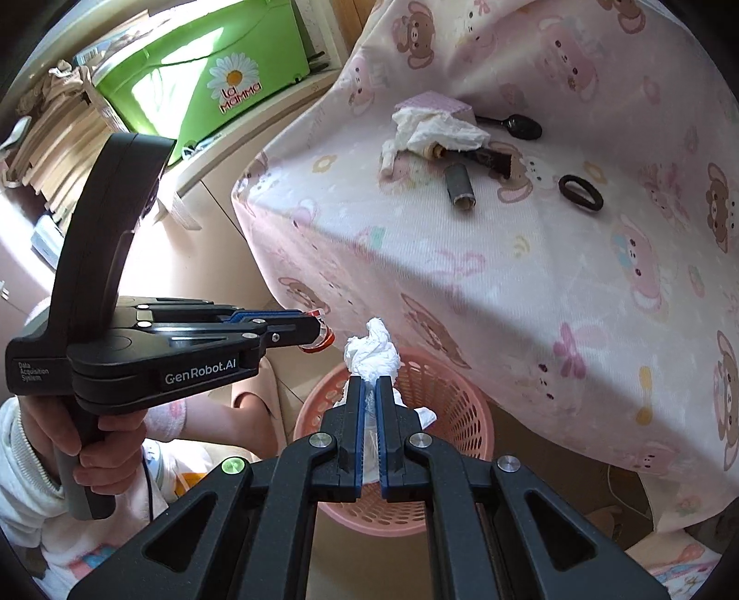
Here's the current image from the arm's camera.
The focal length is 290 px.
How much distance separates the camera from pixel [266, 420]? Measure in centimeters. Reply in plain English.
The depth of pixel [266, 420] is 52.2 cm.
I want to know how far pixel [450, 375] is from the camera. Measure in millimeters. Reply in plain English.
Pixel [450, 375] lies at roughly 345 mm from the camera.
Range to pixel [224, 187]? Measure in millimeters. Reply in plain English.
The estimated depth of pixel [224, 187] from the camera is 444 mm.
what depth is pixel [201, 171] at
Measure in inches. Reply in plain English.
Relative to the camera, pixel [201, 171] sits at a depth of 15.4 in.
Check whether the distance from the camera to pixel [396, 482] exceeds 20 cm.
No
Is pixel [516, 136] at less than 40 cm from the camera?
Yes
